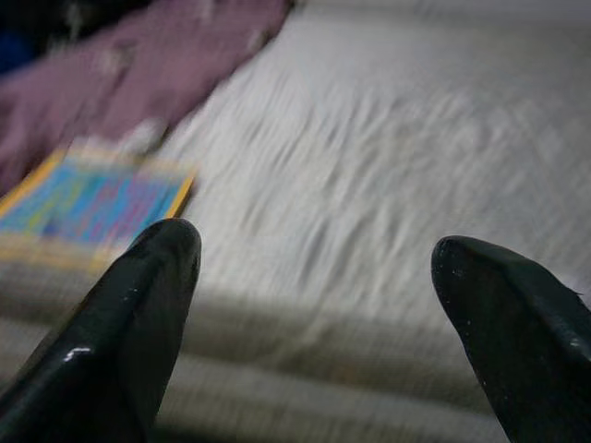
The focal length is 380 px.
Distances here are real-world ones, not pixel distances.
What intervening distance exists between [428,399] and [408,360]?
39 mm

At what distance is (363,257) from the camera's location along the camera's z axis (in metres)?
0.385

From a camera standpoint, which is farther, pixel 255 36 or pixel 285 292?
pixel 255 36

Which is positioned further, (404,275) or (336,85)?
(336,85)

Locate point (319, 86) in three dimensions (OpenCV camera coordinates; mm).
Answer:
(43, -272, 753)

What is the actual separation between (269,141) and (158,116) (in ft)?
0.549

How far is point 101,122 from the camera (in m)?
0.525

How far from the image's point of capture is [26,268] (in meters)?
0.349

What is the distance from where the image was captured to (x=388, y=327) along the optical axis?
320mm

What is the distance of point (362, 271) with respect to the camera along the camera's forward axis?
36.9 centimetres

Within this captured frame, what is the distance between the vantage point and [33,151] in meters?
0.443

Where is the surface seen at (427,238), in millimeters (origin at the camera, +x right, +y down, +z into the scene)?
(141, 18, 410)

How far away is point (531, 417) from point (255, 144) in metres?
0.528

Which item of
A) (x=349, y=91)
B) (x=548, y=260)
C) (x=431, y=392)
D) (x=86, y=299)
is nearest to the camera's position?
(x=86, y=299)

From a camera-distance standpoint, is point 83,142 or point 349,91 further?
point 349,91

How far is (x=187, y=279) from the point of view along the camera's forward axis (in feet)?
0.303

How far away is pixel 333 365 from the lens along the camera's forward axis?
319mm

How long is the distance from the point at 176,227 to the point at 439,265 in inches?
2.69

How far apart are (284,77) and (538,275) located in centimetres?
78.5

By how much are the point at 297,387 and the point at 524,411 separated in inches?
11.58

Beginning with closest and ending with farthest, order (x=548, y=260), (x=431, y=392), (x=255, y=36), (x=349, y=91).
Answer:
(x=431, y=392) → (x=548, y=260) → (x=349, y=91) → (x=255, y=36)

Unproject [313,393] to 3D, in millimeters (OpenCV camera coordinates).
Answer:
(14, 153, 334)

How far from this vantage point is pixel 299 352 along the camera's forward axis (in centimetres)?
32.1
